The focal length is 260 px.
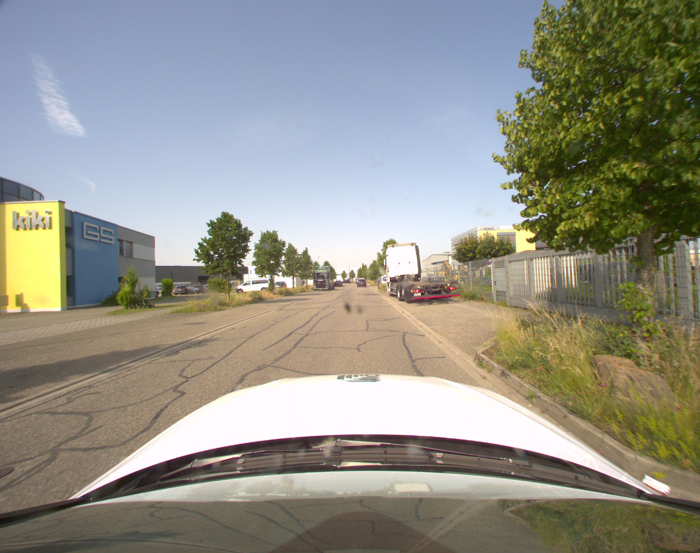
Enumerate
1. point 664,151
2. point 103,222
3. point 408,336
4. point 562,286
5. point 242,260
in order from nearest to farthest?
point 664,151 → point 408,336 → point 562,286 → point 242,260 → point 103,222

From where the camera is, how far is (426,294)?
1252cm

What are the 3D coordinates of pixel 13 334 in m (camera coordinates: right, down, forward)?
(-10.67, 1.84, 8.18)

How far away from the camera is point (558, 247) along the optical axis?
11.6ft

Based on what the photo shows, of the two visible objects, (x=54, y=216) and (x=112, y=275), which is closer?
(x=54, y=216)

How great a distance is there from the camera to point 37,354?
5897 millimetres

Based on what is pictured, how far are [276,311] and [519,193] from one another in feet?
39.0

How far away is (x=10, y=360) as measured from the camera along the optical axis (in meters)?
5.42

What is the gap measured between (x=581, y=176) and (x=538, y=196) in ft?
1.43

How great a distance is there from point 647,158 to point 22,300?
2829cm

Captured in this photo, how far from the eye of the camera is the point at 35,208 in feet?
55.7

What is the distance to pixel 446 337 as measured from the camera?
6.14 m

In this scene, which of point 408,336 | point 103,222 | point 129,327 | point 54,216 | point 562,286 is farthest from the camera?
point 103,222

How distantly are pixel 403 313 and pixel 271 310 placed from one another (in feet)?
23.0

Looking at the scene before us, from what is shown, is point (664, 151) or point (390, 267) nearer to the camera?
point (664, 151)

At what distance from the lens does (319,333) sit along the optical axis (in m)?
7.16

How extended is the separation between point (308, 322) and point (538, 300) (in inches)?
316

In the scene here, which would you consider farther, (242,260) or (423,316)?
(242,260)

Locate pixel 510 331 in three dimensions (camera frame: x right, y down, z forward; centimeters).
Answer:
(250, 90, 420)

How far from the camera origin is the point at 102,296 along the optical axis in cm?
2091

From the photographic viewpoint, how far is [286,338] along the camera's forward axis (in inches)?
264

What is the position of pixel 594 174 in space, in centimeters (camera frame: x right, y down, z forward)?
(247, -103, 270)

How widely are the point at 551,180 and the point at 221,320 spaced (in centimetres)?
1091
